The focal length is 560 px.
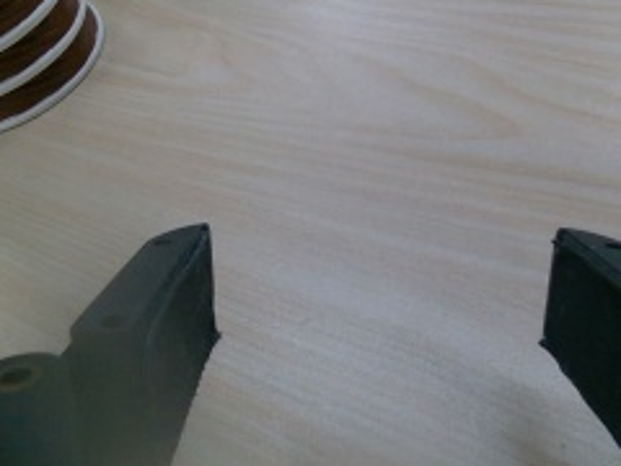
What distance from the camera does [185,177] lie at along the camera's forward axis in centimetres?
18.9

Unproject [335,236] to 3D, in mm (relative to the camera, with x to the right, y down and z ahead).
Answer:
(7, 1, 164)

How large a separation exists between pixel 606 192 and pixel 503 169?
29 millimetres

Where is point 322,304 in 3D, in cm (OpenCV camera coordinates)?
(0.3, 1.9, 15.4)

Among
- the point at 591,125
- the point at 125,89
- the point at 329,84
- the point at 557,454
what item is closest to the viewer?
the point at 557,454

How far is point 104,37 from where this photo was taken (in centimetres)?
24.4

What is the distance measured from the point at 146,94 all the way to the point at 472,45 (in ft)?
0.401

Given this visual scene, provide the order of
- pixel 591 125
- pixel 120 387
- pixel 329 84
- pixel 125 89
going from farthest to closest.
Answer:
pixel 125 89 → pixel 329 84 → pixel 591 125 → pixel 120 387

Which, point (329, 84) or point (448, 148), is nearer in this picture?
point (448, 148)

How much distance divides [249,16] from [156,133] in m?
0.066

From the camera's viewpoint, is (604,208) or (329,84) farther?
(329,84)

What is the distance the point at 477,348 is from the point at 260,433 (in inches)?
2.26

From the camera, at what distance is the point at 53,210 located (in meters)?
0.194

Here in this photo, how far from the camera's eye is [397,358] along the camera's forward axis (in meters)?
0.141

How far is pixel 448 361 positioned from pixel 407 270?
0.028 m

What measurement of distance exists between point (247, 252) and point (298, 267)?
17 mm

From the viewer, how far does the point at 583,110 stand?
17.1 cm

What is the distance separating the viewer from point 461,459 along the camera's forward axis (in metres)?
0.125

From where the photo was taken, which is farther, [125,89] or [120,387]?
[125,89]

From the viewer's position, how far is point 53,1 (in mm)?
210

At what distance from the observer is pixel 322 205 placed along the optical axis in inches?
6.75

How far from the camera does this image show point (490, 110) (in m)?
0.178

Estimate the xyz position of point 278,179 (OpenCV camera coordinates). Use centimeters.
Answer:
(-1.0, -1.7, 18.1)
